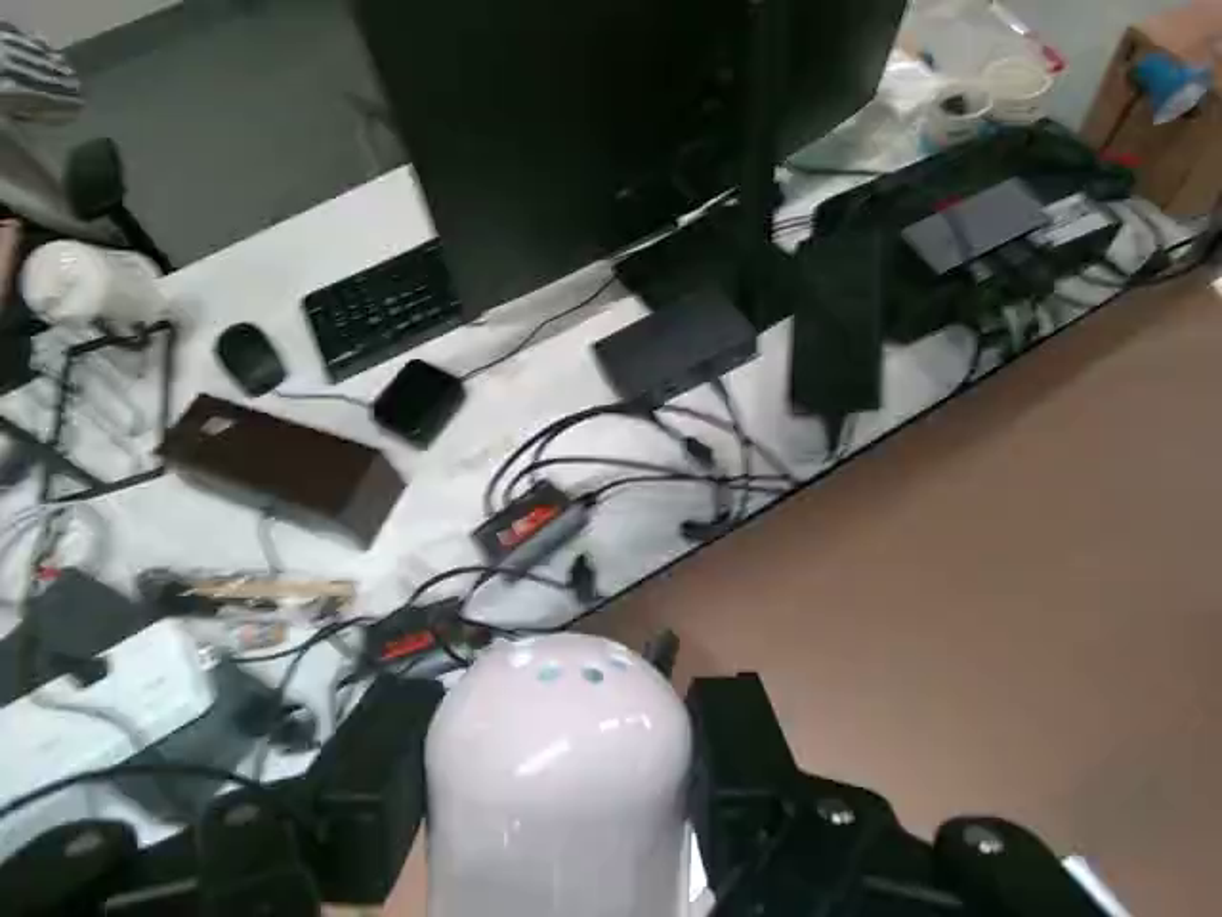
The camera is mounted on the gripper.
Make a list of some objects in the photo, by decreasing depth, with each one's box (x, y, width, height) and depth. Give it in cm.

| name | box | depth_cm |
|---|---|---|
| brown box | [1083, 0, 139, 216] | 170.1 |
| blue plastic object | [1132, 52, 80, 72] | 155.6 |
| white paper cup | [981, 57, 73, 69] | 85.1 |
| black keyboard | [304, 241, 158, 141] | 83.2 |
| white paper cup | [924, 80, 69, 69] | 83.1 |
| black computer mouse | [216, 323, 70, 74] | 81.4 |
| black square device | [372, 359, 94, 90] | 75.9 |
| black power adapter | [789, 227, 97, 195] | 69.2 |
| brown box | [160, 395, 245, 151] | 67.1 |
| black computer monitor | [355, 0, 550, 315] | 60.0 |

